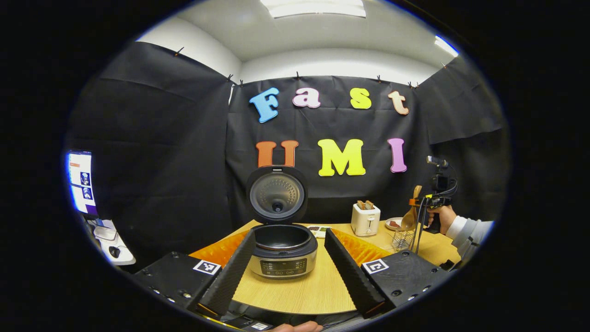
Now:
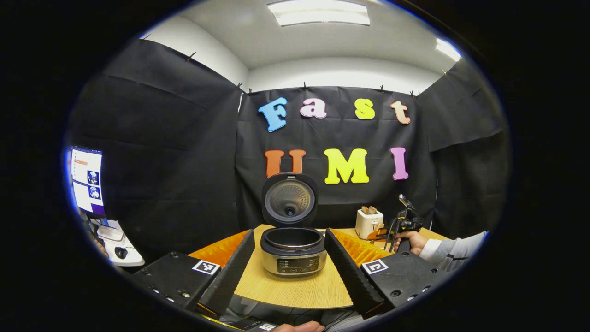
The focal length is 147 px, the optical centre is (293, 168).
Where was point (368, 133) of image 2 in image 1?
[365, 124]
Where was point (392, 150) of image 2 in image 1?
[389, 141]
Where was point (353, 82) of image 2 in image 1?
[348, 72]
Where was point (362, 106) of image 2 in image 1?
[358, 95]
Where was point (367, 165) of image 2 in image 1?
[363, 157]
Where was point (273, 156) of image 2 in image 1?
[264, 147]
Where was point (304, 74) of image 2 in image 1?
[297, 64]
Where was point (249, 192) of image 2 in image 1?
[241, 186]
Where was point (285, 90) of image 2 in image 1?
[277, 80]
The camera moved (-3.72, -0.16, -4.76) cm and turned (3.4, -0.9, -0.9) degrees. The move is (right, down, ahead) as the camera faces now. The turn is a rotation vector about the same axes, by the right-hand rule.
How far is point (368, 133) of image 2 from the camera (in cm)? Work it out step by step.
Match in image 1: (365, 124)
Lens distortion: too large to triangulate
Depth ~ 99.9 cm
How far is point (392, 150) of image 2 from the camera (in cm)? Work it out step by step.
Match in image 1: (389, 141)
Lens distortion: too large to triangulate
Depth ~ 91.7 cm
